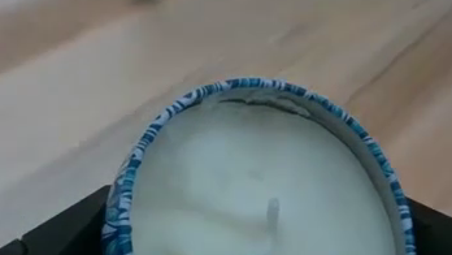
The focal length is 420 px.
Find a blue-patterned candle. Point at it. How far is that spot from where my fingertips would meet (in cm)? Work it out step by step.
Where the fingertips would meet: at (245, 209), depth ≈ 11.0 cm
Blue-patterned candle: at (260, 243), depth ≈ 8.8 cm
Forward = object depth − fingertip depth = 8.8 − 11.0 = -2.2 cm
Right of the fingertips ≈ 0.1 cm
Down from the fingertips ≈ 0.3 cm
Straight-line distance = √(forward² + right² + down²) = √((-2.2)² + 0.1² + 0.3²) = 2.2 cm
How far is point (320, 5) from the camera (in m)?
0.28
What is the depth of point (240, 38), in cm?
24.4
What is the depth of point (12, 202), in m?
0.17
